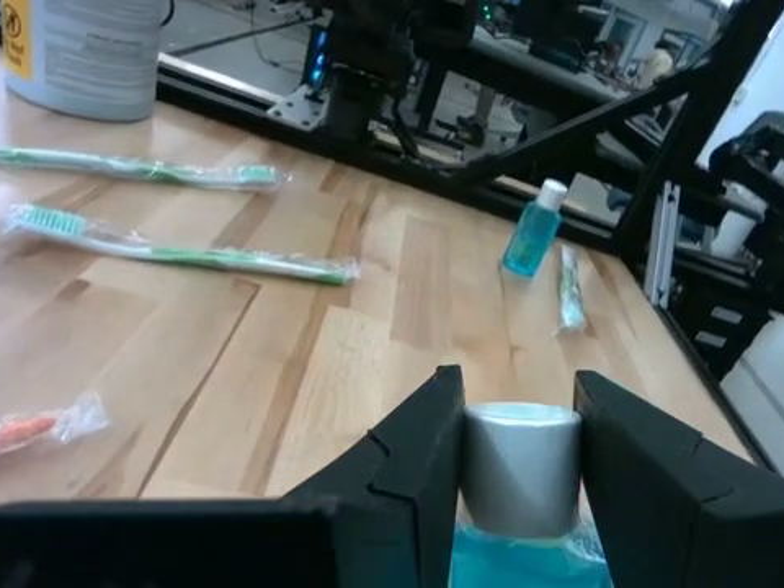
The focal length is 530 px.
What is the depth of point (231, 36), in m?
3.855
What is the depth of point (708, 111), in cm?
57.4
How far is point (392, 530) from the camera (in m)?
0.052
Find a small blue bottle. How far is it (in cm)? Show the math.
Pixel: (528, 245)
Edges: (514, 272), (559, 183)
Span in pixels = sqrt((559 - 514)^2 + (272 - 183)^2) = 100 px
True span: about 9.2 cm
Distance from the camera = focal length * true span / span in pixels = 530 * 9.2 / 100 = 48.8 cm
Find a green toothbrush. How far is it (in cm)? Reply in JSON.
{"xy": [61, 226], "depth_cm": 30.8}
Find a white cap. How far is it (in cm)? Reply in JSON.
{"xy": [554, 190], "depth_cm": 46.9}
